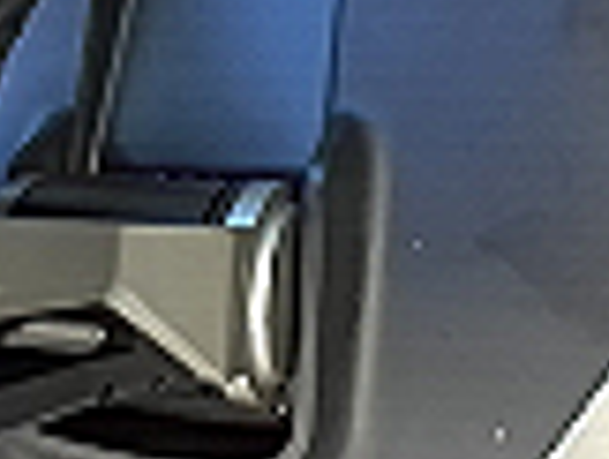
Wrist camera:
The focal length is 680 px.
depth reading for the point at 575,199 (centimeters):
37.0
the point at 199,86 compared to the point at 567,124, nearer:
point at 567,124
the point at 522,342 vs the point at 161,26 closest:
point at 522,342
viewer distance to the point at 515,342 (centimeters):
36.7
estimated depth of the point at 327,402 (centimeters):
38.1
